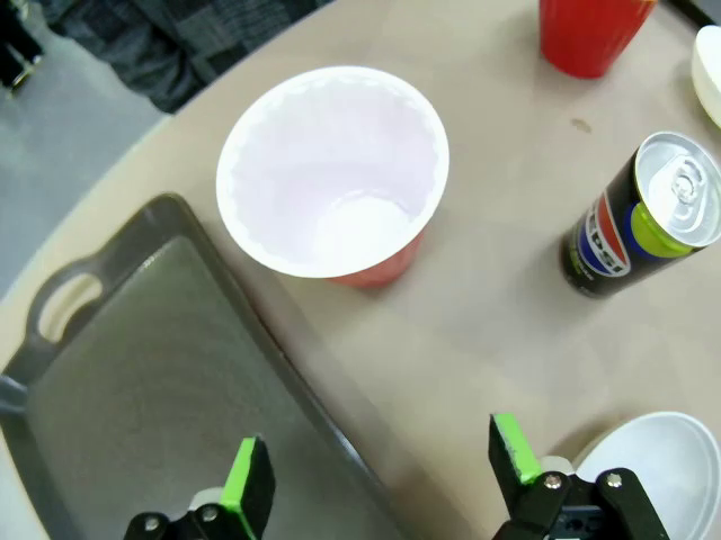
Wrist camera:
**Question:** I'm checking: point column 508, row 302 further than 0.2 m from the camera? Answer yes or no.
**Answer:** yes

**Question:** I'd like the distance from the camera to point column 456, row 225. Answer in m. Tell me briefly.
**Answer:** Point column 456, row 225 sits about 0.249 m away.

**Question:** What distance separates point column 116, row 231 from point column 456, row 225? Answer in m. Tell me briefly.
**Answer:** Around 0.236 m, point to point.

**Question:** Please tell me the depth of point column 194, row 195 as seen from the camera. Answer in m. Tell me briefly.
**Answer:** Maybe 0.263 m.

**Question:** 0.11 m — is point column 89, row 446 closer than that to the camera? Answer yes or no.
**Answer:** no

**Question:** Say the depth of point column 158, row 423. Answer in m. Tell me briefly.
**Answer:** It's 0.228 m away.

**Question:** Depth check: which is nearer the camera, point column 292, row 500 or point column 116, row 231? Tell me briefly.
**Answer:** Point column 292, row 500 is nearer.

